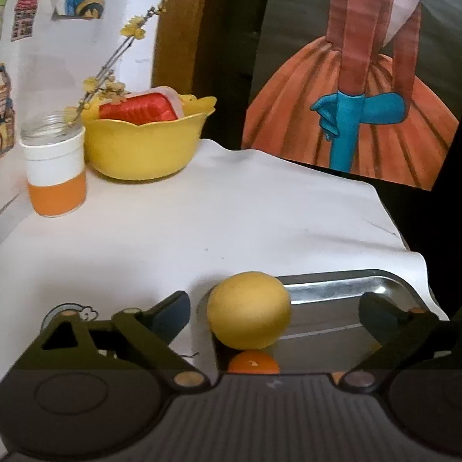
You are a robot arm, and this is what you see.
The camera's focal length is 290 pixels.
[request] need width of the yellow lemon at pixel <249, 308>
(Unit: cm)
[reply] About 5.7cm across.
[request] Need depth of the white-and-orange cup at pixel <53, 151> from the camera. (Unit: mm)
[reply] I'd estimate 233mm.
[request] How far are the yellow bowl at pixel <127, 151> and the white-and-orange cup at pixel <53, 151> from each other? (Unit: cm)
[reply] About 9.8cm apart.
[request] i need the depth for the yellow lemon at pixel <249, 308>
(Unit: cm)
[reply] I'd estimate 18.0cm.
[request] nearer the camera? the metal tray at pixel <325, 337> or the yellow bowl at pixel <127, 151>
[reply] The metal tray is the nearer one.
